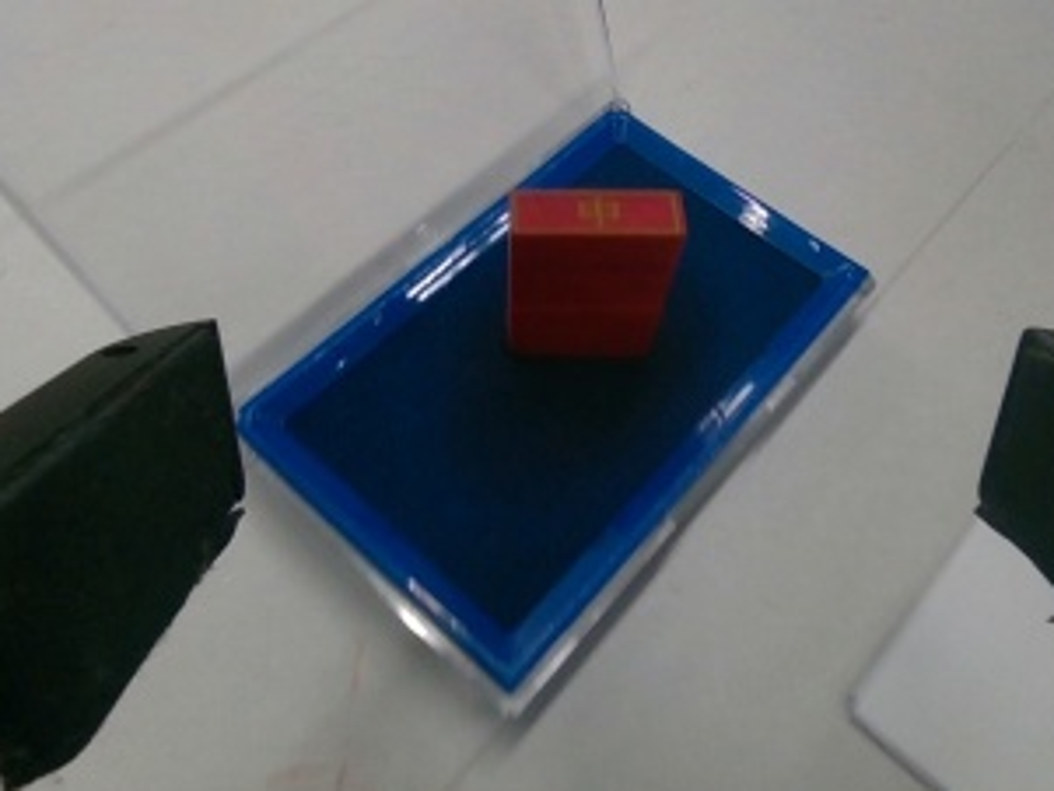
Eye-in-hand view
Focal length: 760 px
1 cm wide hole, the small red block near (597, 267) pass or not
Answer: nope
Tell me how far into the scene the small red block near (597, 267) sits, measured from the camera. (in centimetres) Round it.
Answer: 14 cm from the camera.
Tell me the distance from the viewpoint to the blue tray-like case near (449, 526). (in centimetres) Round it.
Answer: It's about 15 cm away.
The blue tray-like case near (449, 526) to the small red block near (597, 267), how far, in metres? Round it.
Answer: Just about 0.06 m.
